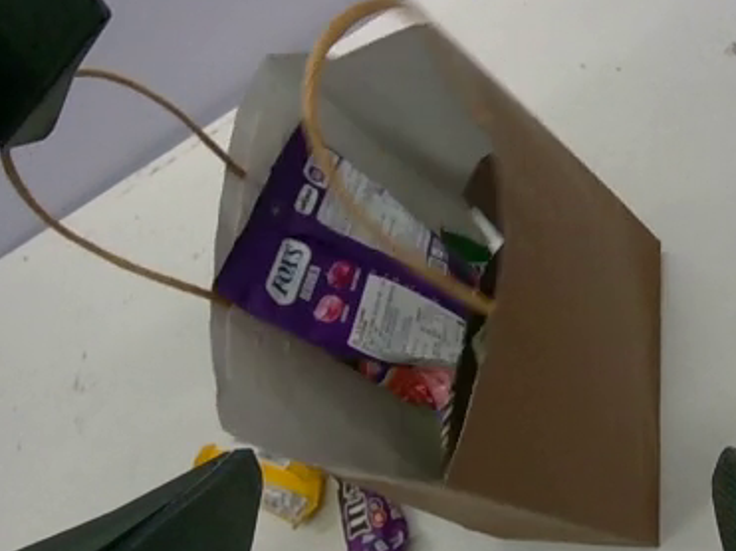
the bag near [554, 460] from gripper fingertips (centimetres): 21.0
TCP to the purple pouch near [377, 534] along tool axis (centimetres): 17.8
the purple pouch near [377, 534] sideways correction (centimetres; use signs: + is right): -7.7
